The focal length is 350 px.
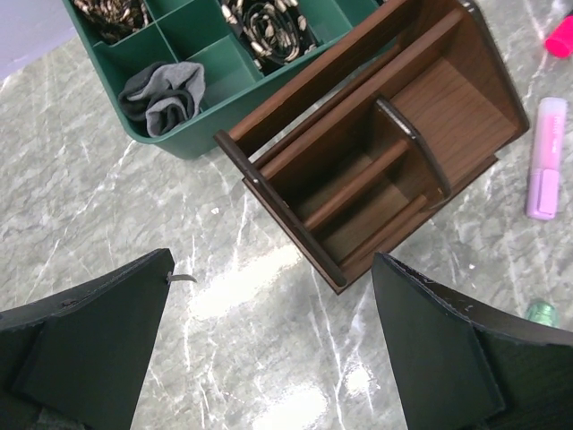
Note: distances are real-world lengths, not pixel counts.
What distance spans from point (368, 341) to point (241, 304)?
127 millimetres

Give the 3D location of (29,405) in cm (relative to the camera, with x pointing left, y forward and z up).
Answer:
(5.1, 7.0, -3.8)

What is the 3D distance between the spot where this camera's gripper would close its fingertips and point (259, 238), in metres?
0.206

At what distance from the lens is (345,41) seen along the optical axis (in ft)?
0.762

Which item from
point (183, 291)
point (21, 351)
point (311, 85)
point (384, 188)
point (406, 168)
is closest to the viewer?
point (21, 351)

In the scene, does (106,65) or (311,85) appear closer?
(311,85)

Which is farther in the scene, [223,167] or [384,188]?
[223,167]

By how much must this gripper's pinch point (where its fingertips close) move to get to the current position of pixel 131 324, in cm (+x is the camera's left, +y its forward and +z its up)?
(4.3, -3.8, -1.7)

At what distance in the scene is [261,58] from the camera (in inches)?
12.24

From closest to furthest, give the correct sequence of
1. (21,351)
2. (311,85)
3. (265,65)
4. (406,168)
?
1. (21,351)
2. (311,85)
3. (406,168)
4. (265,65)

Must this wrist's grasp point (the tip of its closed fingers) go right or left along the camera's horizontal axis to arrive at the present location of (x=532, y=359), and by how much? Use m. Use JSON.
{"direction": "right", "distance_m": 0.043}

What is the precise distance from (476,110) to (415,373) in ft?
0.761

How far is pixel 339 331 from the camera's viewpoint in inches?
13.17

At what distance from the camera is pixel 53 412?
76 millimetres

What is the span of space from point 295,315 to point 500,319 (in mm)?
275

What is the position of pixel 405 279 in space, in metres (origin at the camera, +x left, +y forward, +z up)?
(-0.037, 0.109, -0.020)

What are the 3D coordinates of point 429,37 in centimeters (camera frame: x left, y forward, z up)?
(-9.5, 22.9, 11.9)

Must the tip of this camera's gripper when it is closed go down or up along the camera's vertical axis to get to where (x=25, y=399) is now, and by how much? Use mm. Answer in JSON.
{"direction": "down", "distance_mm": 18}

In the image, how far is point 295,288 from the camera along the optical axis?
344mm

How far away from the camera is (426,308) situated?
0.303 ft

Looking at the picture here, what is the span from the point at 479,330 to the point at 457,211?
29.9 cm

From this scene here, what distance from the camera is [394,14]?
23.8 cm

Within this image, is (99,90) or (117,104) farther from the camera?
(99,90)

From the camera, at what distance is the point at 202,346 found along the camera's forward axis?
345 millimetres

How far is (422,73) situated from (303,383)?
0.951ft

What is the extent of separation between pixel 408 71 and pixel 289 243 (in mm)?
186

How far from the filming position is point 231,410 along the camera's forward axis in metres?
0.334
